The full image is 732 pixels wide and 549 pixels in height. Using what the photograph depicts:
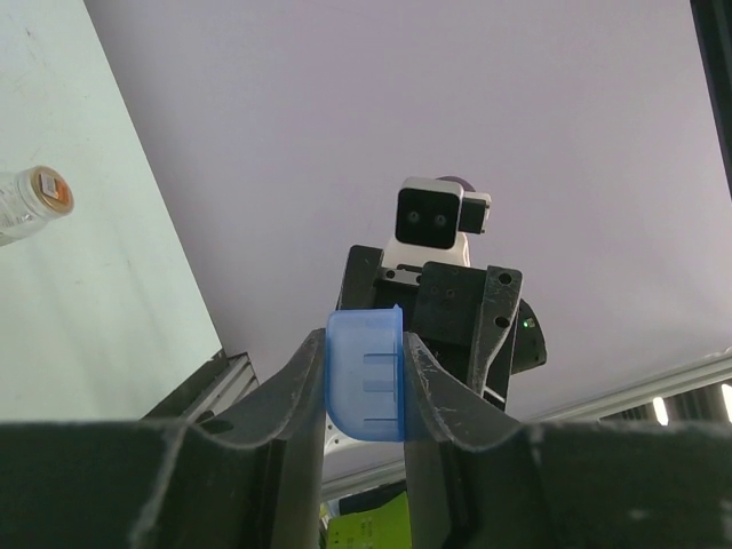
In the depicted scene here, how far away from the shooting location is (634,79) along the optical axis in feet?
2.430

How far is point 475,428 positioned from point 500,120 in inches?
30.41

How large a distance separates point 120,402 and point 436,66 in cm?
67.7

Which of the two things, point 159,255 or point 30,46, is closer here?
point 30,46

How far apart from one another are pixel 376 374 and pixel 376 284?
0.154 metres

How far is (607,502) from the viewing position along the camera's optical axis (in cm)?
3.1

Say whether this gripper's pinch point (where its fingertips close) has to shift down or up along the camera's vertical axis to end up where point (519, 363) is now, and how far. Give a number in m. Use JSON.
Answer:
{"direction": "down", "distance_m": 0.046}

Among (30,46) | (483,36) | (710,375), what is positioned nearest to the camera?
(30,46)

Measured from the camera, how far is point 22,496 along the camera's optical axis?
1.23 inches

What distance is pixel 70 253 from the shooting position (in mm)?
469

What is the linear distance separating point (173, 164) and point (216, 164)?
3.03 inches

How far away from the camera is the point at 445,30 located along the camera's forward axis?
74.1cm

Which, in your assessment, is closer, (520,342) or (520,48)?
(520,342)

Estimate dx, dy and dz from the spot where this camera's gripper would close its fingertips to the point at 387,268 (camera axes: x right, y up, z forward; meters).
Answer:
(0.013, 0.024, 0.141)

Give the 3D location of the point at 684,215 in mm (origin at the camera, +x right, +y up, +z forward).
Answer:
(549, 109, 771)

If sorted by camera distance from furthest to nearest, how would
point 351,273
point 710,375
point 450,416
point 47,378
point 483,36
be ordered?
1. point 710,375
2. point 483,36
3. point 47,378
4. point 351,273
5. point 450,416

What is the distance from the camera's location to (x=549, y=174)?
769 millimetres

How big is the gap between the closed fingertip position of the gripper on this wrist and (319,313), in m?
0.679

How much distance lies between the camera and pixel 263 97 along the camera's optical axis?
2.514 ft

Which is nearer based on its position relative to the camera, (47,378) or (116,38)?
(47,378)

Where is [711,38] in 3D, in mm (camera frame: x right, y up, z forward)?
(560, 392, 726)

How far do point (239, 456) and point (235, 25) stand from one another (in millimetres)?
862

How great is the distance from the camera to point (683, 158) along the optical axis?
757mm

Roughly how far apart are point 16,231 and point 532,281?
727mm

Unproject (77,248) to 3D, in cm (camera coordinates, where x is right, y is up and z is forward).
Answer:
(-32.0, 3.2, 48.3)

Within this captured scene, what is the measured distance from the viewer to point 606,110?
74.9 cm

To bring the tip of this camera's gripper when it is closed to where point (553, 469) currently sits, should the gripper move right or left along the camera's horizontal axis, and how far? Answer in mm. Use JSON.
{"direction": "right", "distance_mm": 16}
